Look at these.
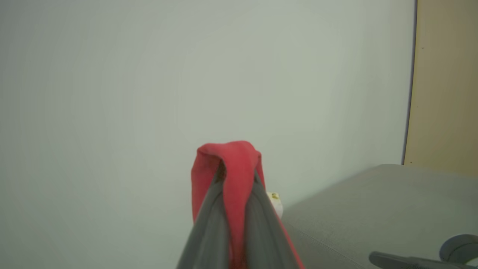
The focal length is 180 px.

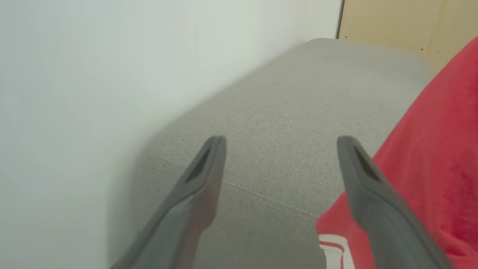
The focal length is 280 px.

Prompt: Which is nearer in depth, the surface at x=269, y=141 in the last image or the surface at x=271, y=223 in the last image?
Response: The nearer one is the surface at x=271, y=223 in the last image.

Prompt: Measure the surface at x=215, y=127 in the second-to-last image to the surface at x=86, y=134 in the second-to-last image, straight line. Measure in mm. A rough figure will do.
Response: It comes to 309mm.

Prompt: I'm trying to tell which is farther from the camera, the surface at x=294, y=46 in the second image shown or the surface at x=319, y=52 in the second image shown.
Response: The surface at x=294, y=46 in the second image shown is farther.

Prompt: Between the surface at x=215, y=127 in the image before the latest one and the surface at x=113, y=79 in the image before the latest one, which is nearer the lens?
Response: The nearer one is the surface at x=113, y=79 in the image before the latest one.

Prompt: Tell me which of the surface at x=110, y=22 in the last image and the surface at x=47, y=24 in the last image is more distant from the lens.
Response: The surface at x=110, y=22 in the last image, it's more distant.

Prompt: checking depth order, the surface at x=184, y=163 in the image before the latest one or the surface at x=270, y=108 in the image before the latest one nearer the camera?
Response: The surface at x=184, y=163 in the image before the latest one sits closer.

